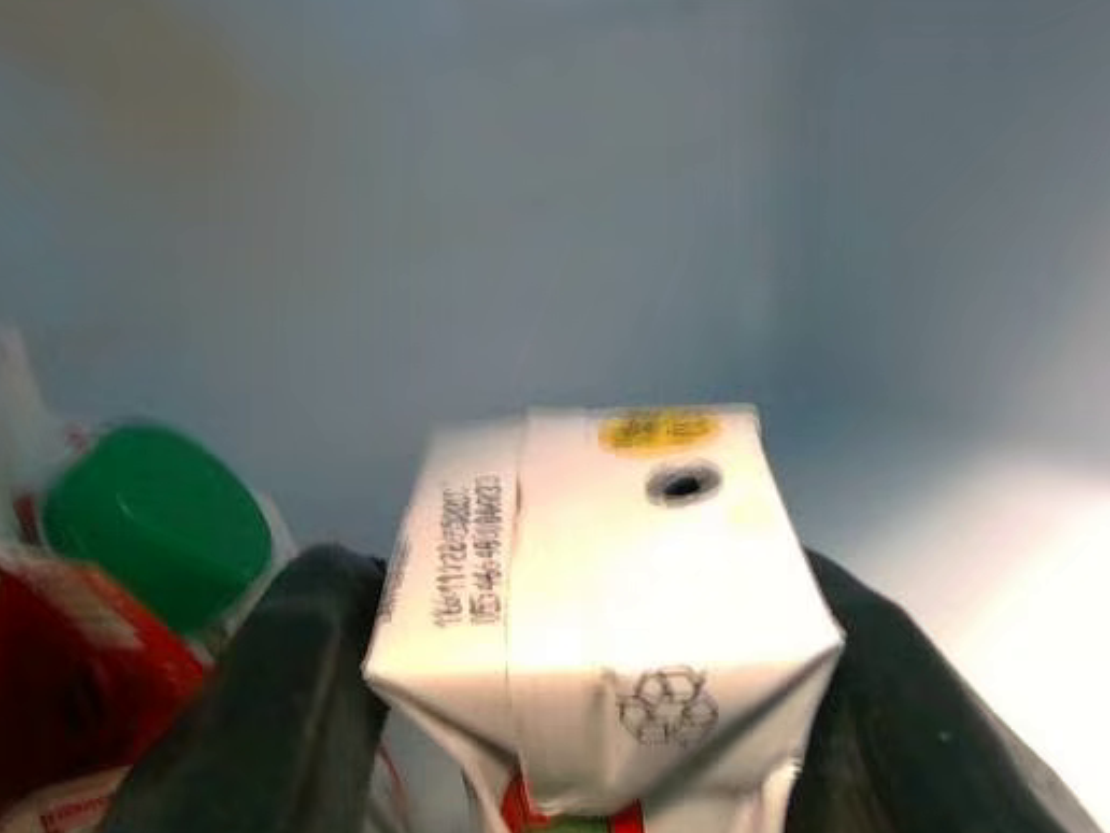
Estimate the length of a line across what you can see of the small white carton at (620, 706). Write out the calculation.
Physical size ≈ 3.3 cm
Opposite edges: (394, 706), (816, 706)
Size in pixels = 816 − 394 = 422 px
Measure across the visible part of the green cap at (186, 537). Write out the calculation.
Physical size ≈ 2.3 cm
Opposite edges: (75, 463), (252, 581)
Size in pixels = √((252 − 75)² + (581 − 463)²) = 213 px
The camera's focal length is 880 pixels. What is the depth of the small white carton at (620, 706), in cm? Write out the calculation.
Distance from the camera = focal length × physical size ÷ size in pixels = 880 × 3.3 ÷ 422 = 6.9 cm
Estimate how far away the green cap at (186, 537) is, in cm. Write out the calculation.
Distance from the camera = focal length × physical size ÷ size in pixels = 880 × 2.3 ÷ 213 = 9.5 cm
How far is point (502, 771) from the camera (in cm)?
7.2
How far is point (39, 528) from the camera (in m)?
0.088
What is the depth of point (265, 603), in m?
0.075
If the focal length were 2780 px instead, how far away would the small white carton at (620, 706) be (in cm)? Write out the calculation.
Distance from the camera = focal length × physical size ÷ size in pixels = 2780 × 3.3 ÷ 422 = 21.7 cm
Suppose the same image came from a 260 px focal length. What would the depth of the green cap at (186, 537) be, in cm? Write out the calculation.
Distance from the camera = focal length × physical size ÷ size in pixels = 260 × 2.3 ÷ 213 = 2.8 cm
